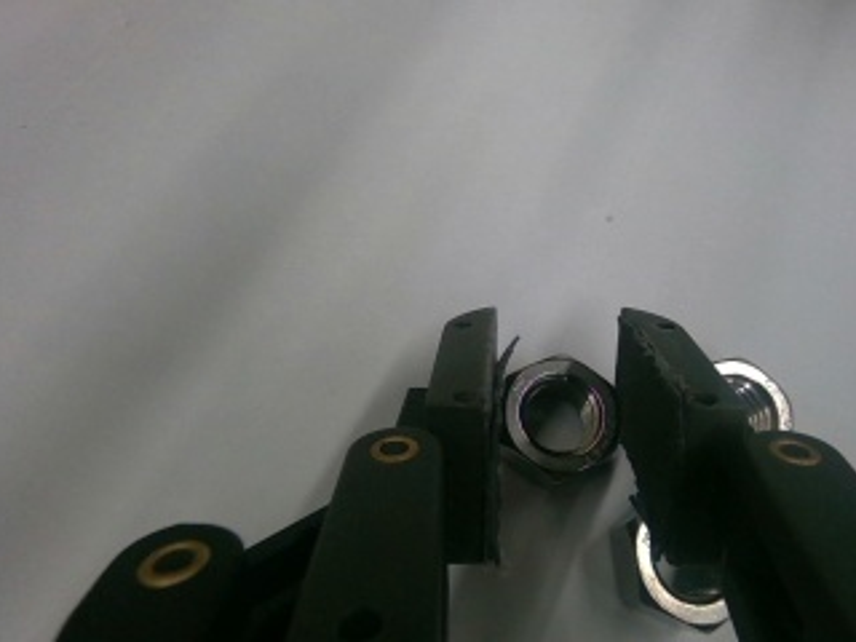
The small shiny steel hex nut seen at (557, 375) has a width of 18 mm.
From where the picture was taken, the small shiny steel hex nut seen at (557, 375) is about 95 mm away.
